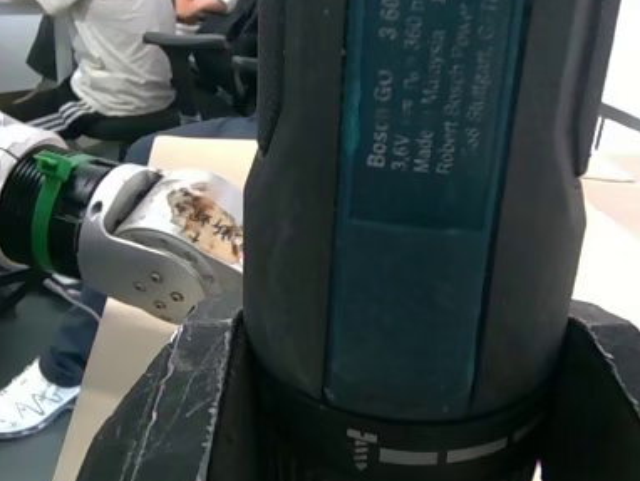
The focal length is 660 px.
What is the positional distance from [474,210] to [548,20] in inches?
0.71

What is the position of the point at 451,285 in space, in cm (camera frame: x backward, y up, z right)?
(-6.4, -0.4, 1.3)

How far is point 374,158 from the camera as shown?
0.06m

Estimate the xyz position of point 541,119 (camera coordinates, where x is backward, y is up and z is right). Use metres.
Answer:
(-0.060, 0.011, 0.020)

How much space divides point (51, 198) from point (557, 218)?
24.8 cm

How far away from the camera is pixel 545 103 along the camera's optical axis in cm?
5.9

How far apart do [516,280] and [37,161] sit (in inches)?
10.02

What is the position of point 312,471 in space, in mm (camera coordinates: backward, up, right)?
(-77, -27, -1)

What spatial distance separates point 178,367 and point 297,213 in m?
0.02

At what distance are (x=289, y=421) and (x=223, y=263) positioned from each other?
0.19m

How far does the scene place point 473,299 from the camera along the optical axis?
0.06 m

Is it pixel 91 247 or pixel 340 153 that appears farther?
pixel 91 247

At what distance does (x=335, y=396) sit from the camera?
70 mm

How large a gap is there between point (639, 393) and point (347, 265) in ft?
0.10

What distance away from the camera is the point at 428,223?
6.2cm

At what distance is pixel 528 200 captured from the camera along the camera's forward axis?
6.2cm

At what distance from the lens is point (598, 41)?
5.9cm

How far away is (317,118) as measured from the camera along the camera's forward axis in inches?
2.42

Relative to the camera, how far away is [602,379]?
68 millimetres
